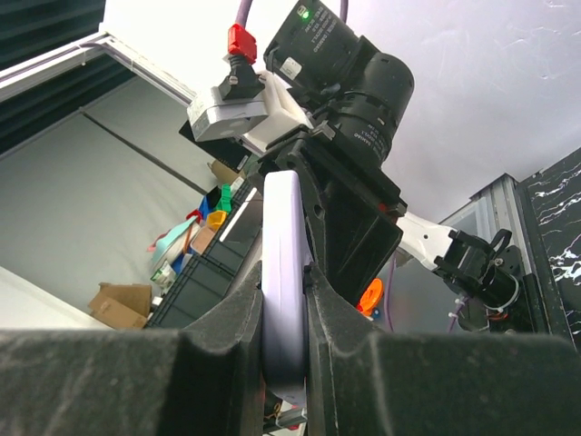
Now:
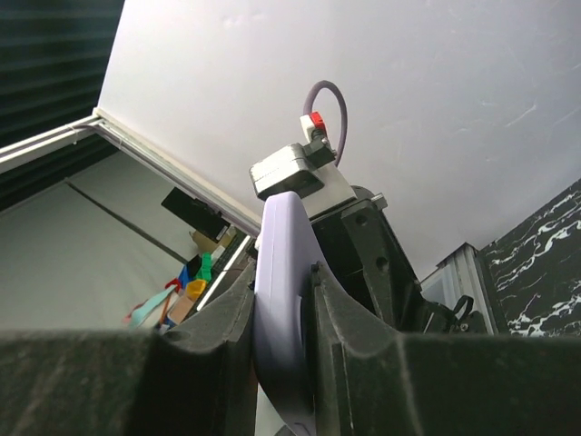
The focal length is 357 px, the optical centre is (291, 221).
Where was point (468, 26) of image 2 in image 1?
out of view
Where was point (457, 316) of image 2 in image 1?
[495, 250]
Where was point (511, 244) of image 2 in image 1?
[560, 175]
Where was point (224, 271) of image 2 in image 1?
[246, 202]
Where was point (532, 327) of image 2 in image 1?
[577, 263]
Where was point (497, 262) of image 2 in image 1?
[541, 194]
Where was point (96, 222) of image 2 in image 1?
[115, 154]
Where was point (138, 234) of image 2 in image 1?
[157, 165]
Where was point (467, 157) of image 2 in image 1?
[520, 75]
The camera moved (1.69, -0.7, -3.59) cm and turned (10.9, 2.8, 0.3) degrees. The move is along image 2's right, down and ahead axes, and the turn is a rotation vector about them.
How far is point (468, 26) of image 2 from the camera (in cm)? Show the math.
In image 1: out of view, so can't triangulate
Depth ≈ 61.5 cm
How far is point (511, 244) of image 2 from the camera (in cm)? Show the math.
In image 1: (560, 175)
Lens distortion: small
Without the rotation = (560, 175) rotated by (-10.9, -2.8, -0.3) degrees = (532, 242)
Disparity in x = 532 - 511 = 21 px
Pixels from centre = 532 - 291 = 241 px
Depth = (focal length × move right - pixels from centre × move ahead) / disparity = (357 × 1.69 - 241 × (-3.59)) / 21 = (603.33 - (-865.19)) / 21 = 1468.52 / 21 = 69.9 cm
